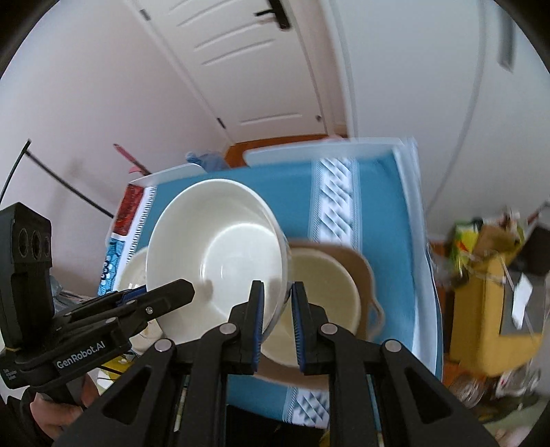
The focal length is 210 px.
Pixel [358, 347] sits 7.0 cm from the camera.
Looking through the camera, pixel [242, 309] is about 10.5 cm away.
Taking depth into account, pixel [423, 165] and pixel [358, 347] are 53.4 cm apart.
